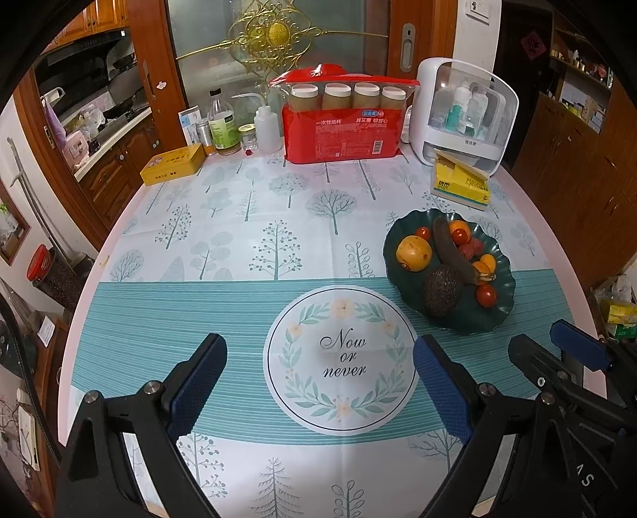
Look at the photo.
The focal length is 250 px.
Operator: distance camera the white circular motif at pixel <342, 358>
Robot: 11.4 inches.
Operator: The yellow tin at pixel <171, 165> — depth?
Robot: 20.5 inches.
Operator: Does the spot at pixel <391, 365> lie farther from the camera than the spot at pixel <112, 300>? (Y/N)
Robot: N.
Operator: how much further is the spot at pixel <232, 340> than the spot at pixel <393, 424> from the cam
Robot: 2.6 inches.
